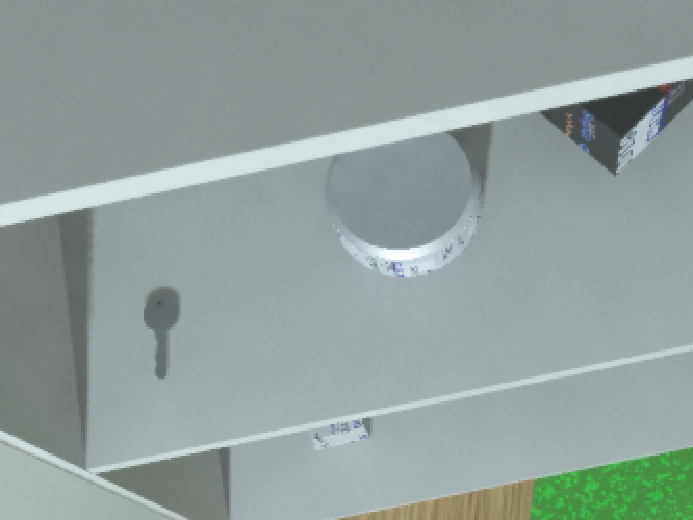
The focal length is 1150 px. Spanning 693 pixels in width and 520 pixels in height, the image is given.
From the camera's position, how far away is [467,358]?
625 millimetres

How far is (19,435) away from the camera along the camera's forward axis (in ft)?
1.836

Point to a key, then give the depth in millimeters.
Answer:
(161, 329), 656 millimeters

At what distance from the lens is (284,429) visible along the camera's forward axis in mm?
629

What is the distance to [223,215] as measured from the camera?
67.8 centimetres

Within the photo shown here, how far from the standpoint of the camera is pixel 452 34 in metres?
0.336

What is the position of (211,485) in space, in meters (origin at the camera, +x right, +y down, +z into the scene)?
(-0.107, 0.179, 0.904)

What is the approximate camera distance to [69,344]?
2.167 feet

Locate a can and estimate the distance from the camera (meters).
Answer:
[406, 202], 0.625 meters

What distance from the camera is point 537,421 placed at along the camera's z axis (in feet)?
3.021

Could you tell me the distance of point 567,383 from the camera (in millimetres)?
928
